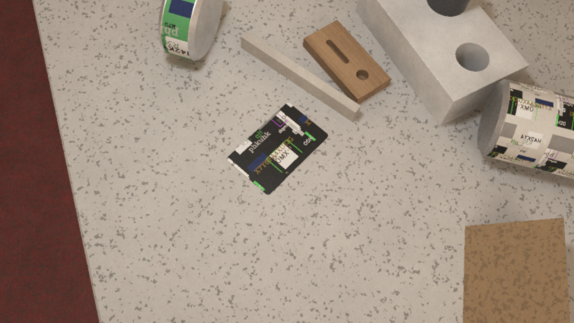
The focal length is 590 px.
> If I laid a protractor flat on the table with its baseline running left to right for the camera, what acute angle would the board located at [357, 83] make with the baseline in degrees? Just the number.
54
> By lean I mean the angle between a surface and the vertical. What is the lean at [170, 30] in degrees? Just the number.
26
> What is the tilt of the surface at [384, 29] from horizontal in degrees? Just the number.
90
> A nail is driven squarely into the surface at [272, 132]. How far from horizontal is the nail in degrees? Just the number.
90
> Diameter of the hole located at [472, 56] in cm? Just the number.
3.4
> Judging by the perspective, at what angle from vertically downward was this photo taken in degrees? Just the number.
25
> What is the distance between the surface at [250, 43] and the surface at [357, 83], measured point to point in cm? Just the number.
11.3
